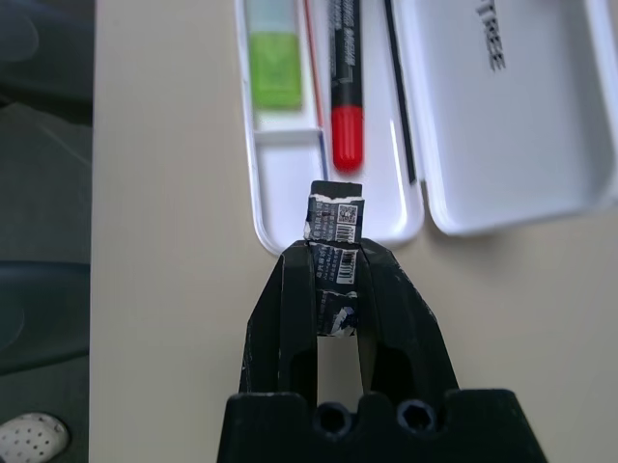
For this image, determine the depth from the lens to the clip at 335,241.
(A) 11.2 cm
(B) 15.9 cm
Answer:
A
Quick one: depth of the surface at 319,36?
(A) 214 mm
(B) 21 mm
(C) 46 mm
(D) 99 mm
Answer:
A
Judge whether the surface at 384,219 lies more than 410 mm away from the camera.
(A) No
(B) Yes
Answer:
A
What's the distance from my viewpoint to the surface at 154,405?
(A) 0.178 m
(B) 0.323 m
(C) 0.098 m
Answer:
A
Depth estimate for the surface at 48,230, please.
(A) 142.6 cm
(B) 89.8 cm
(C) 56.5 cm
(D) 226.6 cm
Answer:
B
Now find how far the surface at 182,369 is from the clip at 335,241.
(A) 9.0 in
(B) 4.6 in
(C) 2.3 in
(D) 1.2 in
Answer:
B
